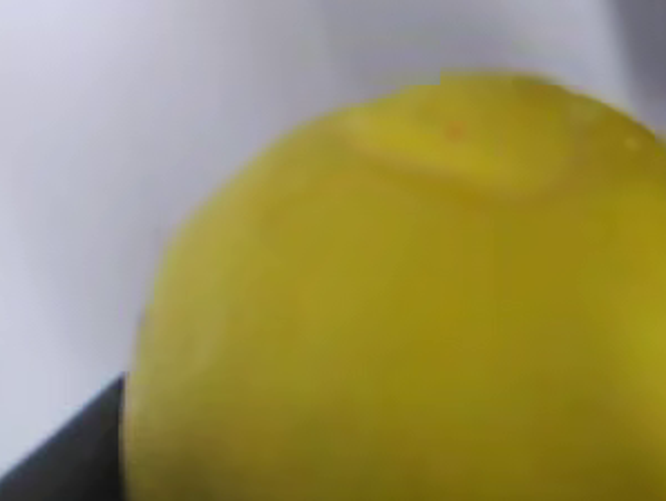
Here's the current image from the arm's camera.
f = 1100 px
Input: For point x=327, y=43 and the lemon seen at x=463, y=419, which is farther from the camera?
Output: Point x=327, y=43.
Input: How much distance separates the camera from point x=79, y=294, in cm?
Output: Point x=79, y=294 sits about 28cm away.
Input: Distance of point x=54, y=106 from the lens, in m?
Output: I'd say 0.26m.
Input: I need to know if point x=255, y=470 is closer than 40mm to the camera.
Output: no
